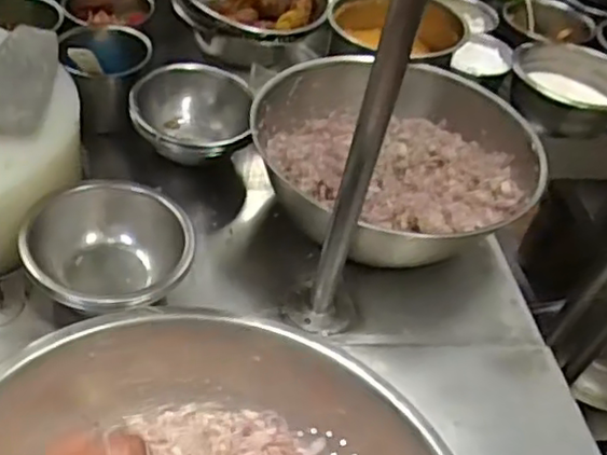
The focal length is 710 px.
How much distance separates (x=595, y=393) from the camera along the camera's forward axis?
1632 millimetres

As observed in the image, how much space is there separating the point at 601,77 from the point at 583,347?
58.5 centimetres

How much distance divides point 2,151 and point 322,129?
1.291ft

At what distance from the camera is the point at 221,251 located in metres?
0.78

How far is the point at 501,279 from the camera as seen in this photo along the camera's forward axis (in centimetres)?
81.8

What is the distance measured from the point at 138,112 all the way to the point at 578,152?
3.076ft

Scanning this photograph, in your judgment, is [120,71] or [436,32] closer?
[120,71]

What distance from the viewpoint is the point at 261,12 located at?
107.3 cm

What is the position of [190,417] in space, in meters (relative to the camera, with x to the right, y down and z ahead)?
(-0.088, 0.149, 0.540)

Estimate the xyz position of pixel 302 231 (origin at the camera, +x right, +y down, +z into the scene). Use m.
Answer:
(-0.003, 0.005, 0.818)

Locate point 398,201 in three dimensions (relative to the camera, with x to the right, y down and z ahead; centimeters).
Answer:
(9.6, -2.5, 78.1)

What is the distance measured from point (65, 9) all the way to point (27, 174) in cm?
34.9

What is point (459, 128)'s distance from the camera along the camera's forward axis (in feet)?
3.04

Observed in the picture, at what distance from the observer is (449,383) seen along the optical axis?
69.3 cm

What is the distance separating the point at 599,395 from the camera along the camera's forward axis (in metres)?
1.63

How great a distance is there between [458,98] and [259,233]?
0.985 feet

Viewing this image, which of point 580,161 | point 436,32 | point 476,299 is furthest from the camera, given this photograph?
point 580,161

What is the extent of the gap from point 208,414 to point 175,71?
18.38 inches

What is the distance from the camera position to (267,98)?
0.83m

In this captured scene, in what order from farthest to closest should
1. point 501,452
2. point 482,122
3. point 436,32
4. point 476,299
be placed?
point 436,32
point 482,122
point 476,299
point 501,452

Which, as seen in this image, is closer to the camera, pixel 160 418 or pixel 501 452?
pixel 160 418

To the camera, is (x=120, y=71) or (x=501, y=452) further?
(x=120, y=71)

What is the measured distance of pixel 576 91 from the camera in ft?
3.83
